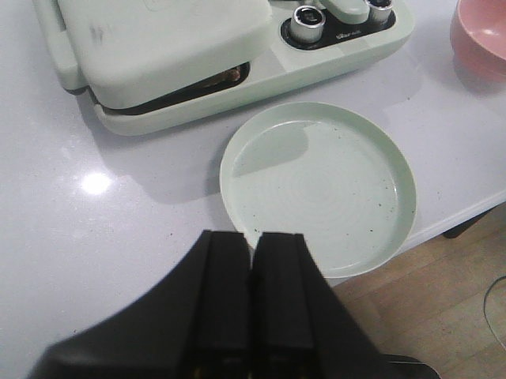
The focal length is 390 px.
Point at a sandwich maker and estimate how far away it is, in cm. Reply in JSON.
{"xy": [159, 65], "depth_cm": 30.6}
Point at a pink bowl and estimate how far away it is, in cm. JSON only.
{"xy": [478, 23], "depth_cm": 49.9}
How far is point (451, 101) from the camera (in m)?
0.46
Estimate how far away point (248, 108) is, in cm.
42.3
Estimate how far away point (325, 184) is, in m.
0.38
